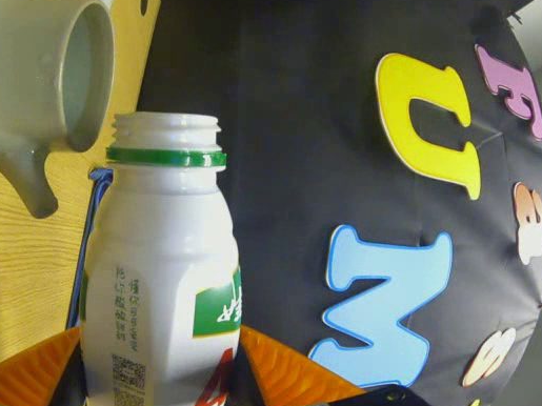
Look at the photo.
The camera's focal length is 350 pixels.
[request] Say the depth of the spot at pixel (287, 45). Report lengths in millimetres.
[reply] Somewhere near 577 mm.
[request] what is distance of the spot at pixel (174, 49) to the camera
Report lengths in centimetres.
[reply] It's 53.6 cm away.
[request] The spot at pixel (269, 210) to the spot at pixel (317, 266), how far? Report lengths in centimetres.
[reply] I get 12.7 cm.
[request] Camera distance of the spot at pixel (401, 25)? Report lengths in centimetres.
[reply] 63.1 cm.
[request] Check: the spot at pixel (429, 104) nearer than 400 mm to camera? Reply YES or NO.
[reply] NO
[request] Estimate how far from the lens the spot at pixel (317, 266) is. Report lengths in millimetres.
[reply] Roughly 530 mm from the viewpoint.
